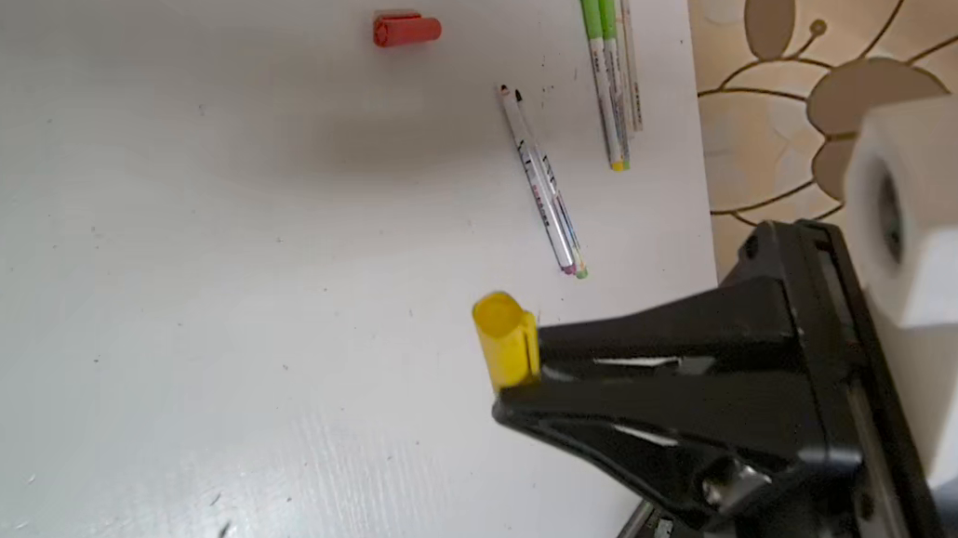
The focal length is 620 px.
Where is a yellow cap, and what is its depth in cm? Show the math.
Pixel: (507, 325)
Endpoints: (497, 292), (522, 383)
Apparent span = √((522 - 497)² + (383 - 292)²) = 94 px
Real span ≈ 2.5 cm
Distance from the camera = focal length · real span / apparent span = 620 · 2.5 / 94 = 16.5 cm
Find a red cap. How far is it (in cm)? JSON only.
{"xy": [395, 27], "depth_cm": 30.2}
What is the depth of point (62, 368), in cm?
18.8
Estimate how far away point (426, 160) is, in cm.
32.7
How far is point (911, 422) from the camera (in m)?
0.15
